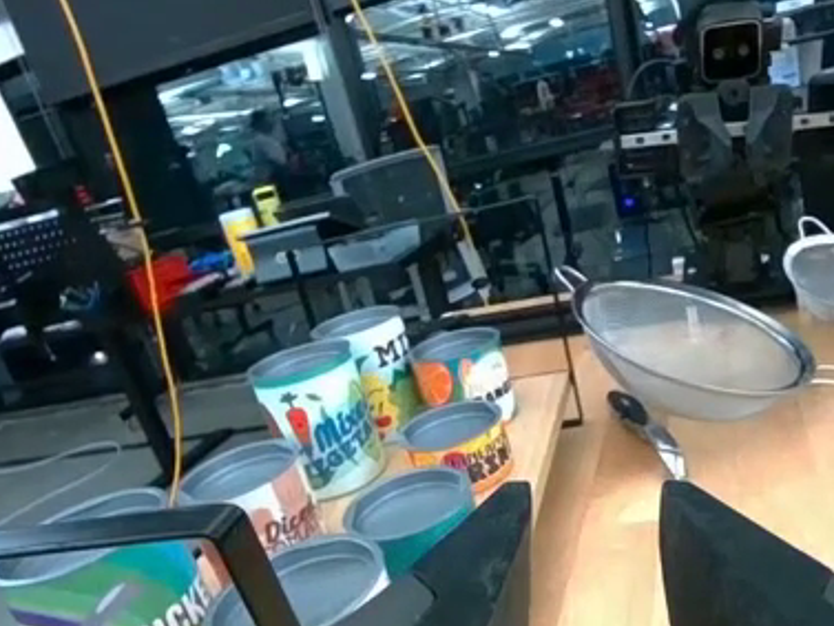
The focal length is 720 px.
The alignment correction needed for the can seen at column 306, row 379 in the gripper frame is 14 centimetres left and 9 centimetres down.
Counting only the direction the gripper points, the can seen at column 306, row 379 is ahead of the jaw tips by 30 centimetres.
